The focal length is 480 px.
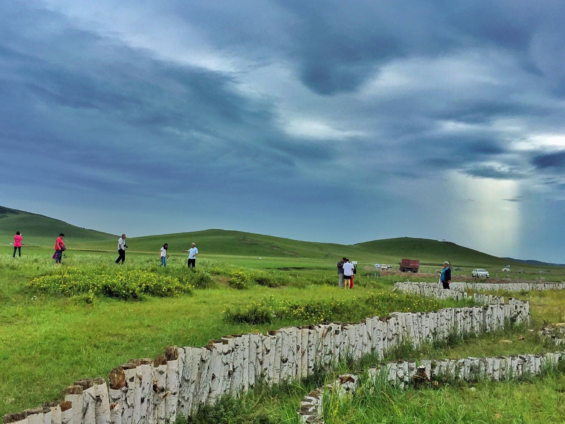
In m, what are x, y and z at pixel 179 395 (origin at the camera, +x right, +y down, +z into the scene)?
(-1.38, 2.47, 6.39)

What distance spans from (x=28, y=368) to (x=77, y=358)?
920mm

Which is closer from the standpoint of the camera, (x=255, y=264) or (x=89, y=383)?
(x=89, y=383)

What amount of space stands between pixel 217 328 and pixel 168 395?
21.4ft

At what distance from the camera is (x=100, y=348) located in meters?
10.4

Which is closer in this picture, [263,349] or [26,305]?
[263,349]

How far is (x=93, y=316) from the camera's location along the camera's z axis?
14.0 metres

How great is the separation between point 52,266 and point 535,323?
67.6ft

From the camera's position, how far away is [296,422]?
6.13 meters

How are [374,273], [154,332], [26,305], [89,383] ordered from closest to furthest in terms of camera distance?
[89,383] < [154,332] < [26,305] < [374,273]

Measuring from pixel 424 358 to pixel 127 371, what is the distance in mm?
7725

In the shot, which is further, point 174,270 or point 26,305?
point 174,270

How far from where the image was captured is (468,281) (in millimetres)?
41107

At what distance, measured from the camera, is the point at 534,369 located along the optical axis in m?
9.83

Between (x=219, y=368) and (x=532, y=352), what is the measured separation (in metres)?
8.41

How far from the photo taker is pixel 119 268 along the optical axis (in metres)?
22.9

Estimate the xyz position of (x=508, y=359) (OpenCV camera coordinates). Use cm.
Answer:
(424, 280, 950)

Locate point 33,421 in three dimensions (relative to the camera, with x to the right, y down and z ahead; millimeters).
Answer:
(-2189, 1846, 4087)

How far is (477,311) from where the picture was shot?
48.2 ft

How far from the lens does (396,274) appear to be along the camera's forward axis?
48.4m

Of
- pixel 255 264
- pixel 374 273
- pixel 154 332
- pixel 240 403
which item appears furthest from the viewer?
pixel 255 264

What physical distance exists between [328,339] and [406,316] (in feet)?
11.1

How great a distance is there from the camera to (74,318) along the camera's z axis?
44.7 feet
